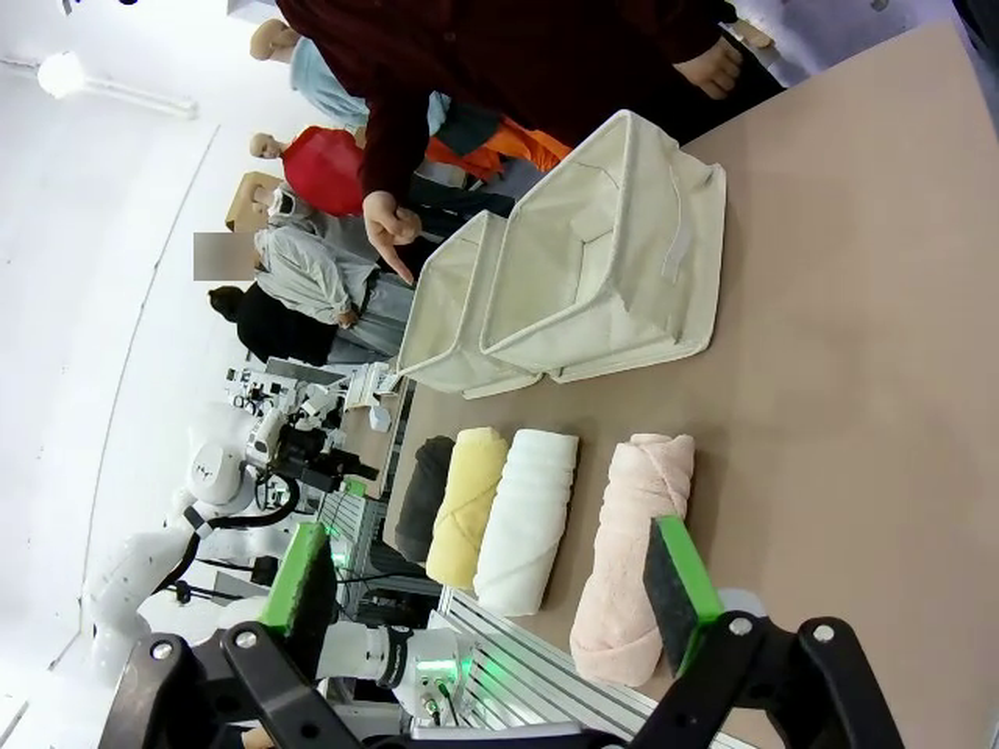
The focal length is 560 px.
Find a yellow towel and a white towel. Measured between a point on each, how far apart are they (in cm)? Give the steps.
Yellow towel: at (476, 459), depth ≈ 76.7 cm
White towel: at (525, 526), depth ≈ 60.1 cm
Offset across the image ≈ 7.9 cm
Depth offset = 76.7 - 60.1 = 16.6 cm
Total distance = sqrt(offset across the image^2 + depth offset^2) = sqrt(7.9^2 + 16.6^2) = 18.4 cm
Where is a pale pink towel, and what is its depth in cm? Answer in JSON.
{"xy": [615, 643], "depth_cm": 41.1}
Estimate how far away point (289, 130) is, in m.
5.092
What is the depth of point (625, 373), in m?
0.621
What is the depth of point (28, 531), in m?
3.603
